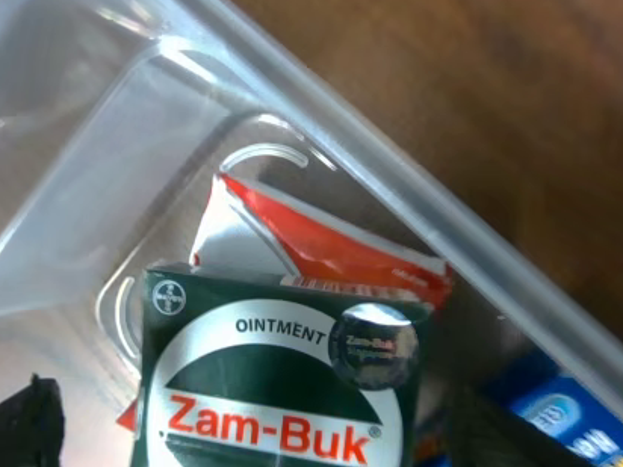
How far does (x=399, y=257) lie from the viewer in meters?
0.14

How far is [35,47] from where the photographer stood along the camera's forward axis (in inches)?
3.59

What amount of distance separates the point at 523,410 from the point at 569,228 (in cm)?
5.7

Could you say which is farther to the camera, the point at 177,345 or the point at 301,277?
the point at 301,277

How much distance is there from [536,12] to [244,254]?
113mm

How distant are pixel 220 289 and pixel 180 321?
0.039 ft

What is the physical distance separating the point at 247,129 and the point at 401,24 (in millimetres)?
60

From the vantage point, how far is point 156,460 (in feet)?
0.36

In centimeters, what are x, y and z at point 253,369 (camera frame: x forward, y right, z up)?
(10.7, -1.3, -3.0)

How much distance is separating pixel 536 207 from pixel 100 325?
163mm

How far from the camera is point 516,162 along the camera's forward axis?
6.24 inches

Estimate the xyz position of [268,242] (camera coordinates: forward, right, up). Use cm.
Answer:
(13.5, -1.2, -0.3)

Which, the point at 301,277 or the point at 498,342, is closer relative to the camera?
the point at 301,277

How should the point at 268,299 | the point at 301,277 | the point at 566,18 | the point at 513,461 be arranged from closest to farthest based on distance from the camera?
1. the point at 513,461
2. the point at 268,299
3. the point at 301,277
4. the point at 566,18

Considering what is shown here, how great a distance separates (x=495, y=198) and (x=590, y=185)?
1.03 inches

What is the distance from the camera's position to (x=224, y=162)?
0.17m

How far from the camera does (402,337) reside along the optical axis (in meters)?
0.11

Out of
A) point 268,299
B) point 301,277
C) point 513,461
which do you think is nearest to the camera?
point 513,461

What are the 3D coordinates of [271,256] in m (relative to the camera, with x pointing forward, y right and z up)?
(0.135, -0.011, -0.006)

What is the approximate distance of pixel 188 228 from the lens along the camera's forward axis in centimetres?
18.0

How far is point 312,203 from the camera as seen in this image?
0.560ft

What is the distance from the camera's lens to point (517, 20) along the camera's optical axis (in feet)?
0.51

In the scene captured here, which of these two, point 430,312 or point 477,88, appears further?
point 477,88
